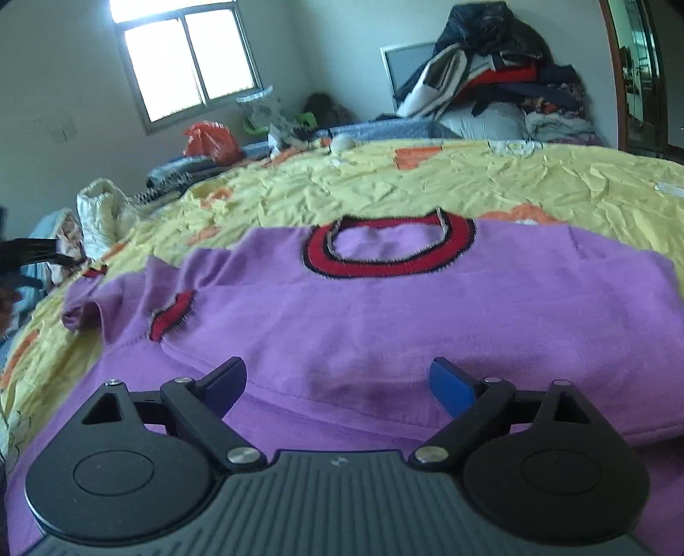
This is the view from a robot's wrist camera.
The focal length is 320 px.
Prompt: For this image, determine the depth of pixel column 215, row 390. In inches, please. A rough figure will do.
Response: 4 inches

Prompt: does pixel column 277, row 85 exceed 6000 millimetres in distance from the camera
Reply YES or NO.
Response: NO

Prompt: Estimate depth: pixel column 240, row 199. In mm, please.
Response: 579 millimetres

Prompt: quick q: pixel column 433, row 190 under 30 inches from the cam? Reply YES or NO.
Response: YES

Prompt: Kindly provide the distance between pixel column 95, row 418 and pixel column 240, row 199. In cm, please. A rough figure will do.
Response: 57 centimetres

